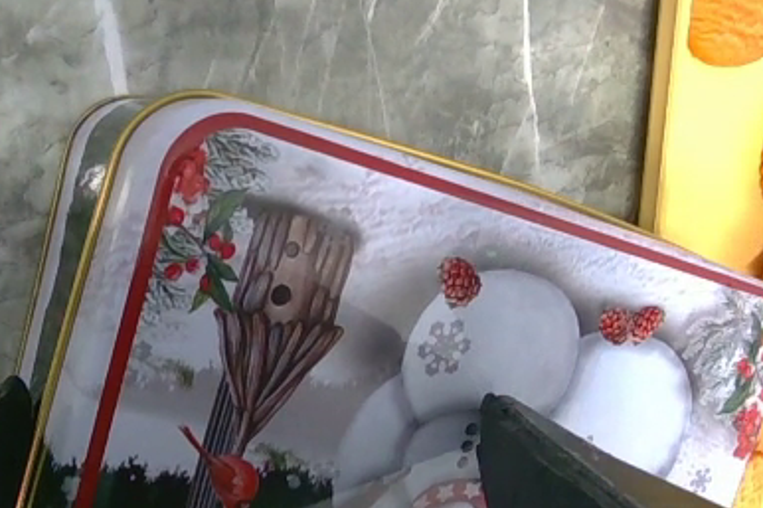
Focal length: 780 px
How far off is the yellow tray near (710, 111) from the hand's fingertips (mm)?

177 mm

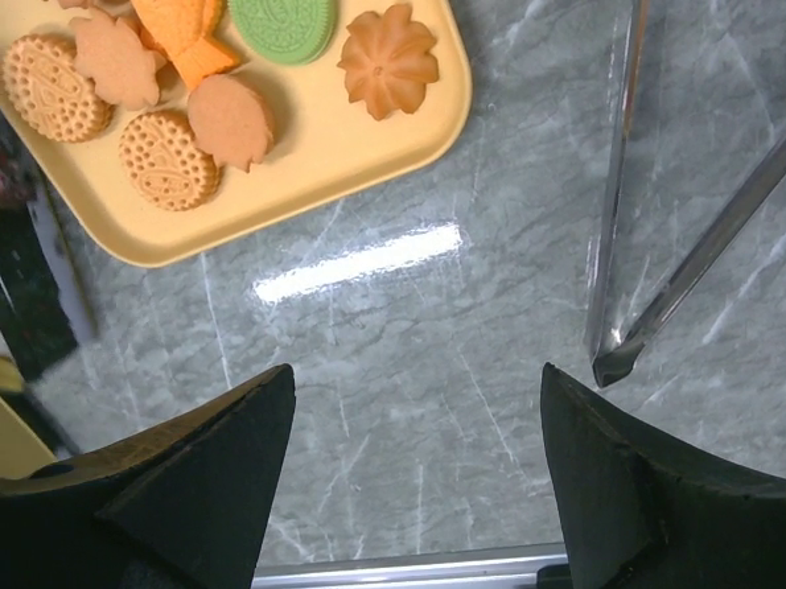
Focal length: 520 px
How far off is the yellow tray near (333, 152) from the hand's fingertips (mm)?

141 mm

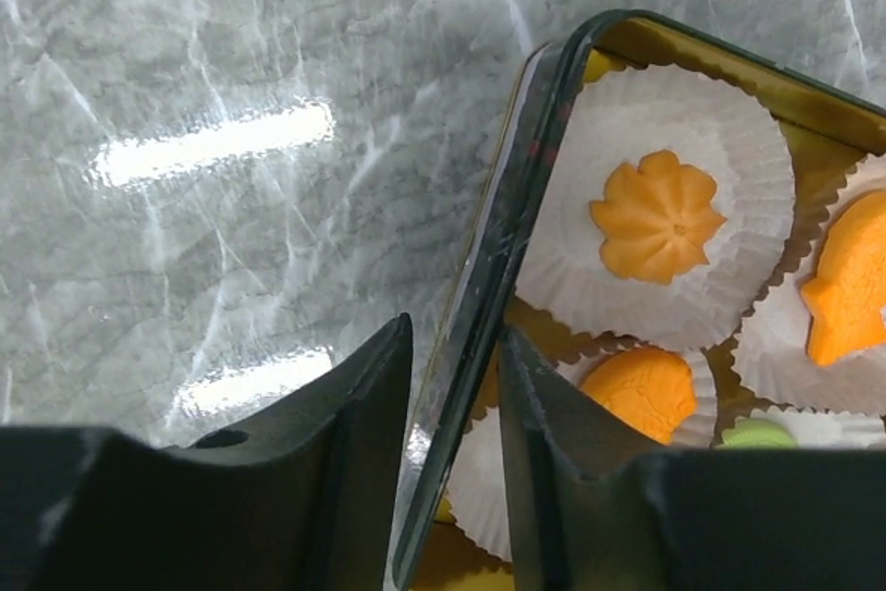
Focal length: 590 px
How far off is the paper cup near (633, 114) from the hand's fingertips (mm)?

86 mm

